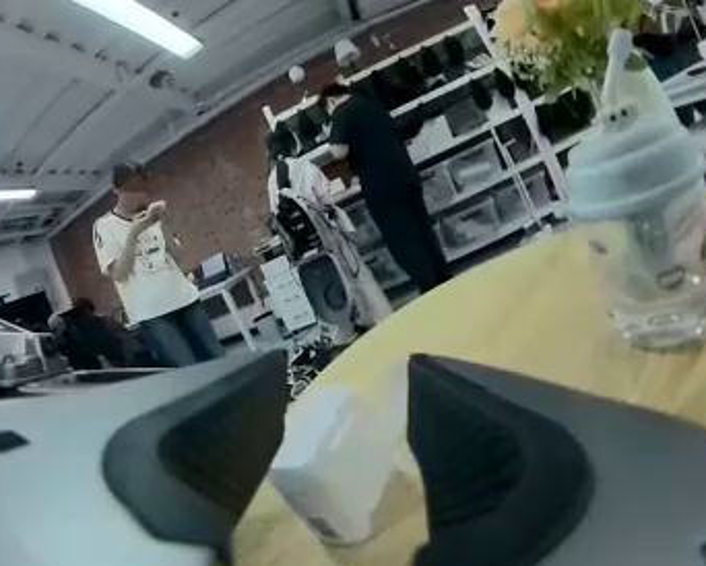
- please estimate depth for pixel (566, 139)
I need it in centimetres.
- Measured from the camera, pixel (566, 139) is 214.8 centimetres away.
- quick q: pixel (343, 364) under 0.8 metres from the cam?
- Yes
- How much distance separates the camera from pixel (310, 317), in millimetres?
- Seen from the camera, pixel (310, 317) lies at a depth of 3068 millimetres.
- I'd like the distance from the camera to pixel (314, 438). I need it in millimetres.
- Pixel (314, 438) sits 178 millimetres from the camera.
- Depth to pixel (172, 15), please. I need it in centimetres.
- The distance from the camera to pixel (172, 15) is 162.0 centimetres.
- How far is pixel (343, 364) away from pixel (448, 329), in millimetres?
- Pixel (343, 364) and pixel (448, 329) sit about 141 millimetres from each other.
